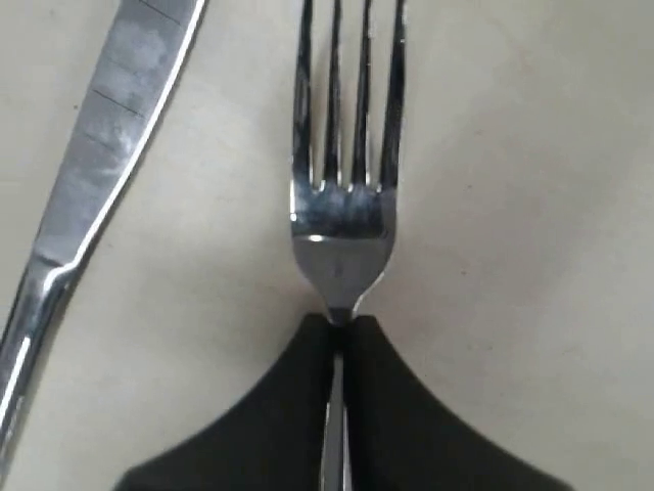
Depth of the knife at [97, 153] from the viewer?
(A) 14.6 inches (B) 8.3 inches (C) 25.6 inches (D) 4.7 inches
D
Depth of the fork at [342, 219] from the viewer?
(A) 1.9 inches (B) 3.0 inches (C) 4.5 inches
C
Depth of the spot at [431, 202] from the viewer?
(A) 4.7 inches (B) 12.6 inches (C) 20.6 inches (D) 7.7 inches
A
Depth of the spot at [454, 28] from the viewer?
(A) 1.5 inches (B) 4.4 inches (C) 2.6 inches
B
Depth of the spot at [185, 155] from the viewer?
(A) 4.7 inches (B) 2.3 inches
A
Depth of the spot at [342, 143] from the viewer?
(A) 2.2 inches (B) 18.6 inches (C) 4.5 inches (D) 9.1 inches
C
